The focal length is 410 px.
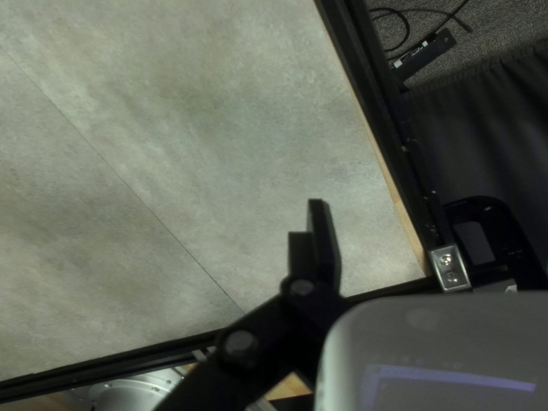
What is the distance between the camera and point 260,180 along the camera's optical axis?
0.271 m

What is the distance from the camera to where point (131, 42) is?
0.220 meters

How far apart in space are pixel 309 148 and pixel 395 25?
33.73 inches

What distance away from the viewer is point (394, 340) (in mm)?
75

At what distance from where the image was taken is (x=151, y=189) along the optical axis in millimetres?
285

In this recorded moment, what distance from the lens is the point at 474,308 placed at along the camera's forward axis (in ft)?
0.264

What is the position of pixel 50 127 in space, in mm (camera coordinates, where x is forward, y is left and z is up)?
(259, 143, 50)

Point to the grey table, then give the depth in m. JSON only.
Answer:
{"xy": [157, 153], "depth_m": 0.264}

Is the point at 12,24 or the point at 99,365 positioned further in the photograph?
the point at 99,365

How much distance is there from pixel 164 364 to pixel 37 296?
0.136 m

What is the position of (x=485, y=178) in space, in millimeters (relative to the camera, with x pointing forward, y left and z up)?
(722, -369, 47)

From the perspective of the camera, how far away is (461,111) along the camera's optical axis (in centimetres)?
90.1

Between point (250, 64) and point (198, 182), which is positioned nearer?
point (250, 64)

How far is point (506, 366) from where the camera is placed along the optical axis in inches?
2.69

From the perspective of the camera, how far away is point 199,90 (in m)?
0.235

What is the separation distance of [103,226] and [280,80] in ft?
0.591

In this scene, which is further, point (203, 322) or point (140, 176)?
point (203, 322)

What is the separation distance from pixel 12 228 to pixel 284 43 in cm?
26.0
